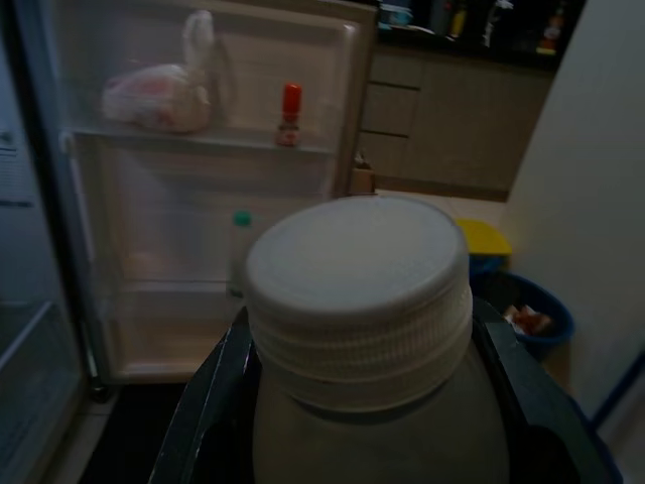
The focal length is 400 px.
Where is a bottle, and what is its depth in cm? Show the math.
Location: (287, 136)
Opposite edges: (287, 145), (293, 84)
Span in the image = √((293 − 287)² + (145 − 84)²) = 61 px
Actual span ≈ 7.6 cm
Distance = focal length × actual span ÷ span in the image = 400 × 7.6 ÷ 61 = 49.8 cm
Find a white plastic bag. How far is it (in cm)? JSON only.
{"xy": [162, 98], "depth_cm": 46.3}
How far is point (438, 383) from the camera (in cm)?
6.5
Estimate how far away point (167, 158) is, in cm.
51.9
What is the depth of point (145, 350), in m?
0.707
